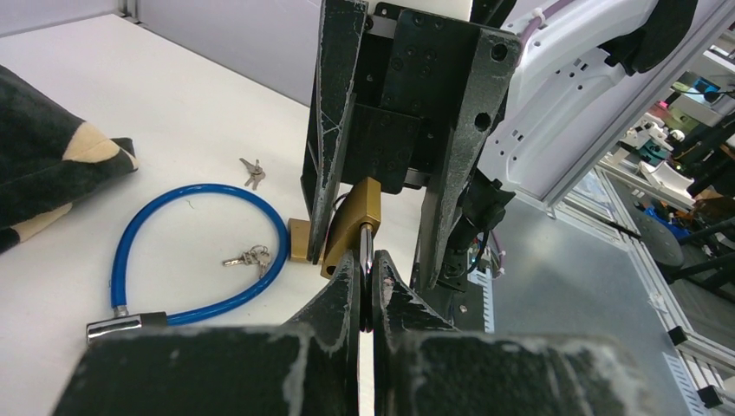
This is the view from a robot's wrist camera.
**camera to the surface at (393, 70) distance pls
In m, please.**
approximately 0.192 meters

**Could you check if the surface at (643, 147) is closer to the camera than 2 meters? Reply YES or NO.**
YES

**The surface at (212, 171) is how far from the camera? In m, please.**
approximately 0.531 meters

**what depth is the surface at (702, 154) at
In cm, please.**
approximately 117.0 centimeters

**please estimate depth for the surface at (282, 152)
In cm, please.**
approximately 62.5 centimeters

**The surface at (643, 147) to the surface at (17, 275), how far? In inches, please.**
approximately 60.8 inches

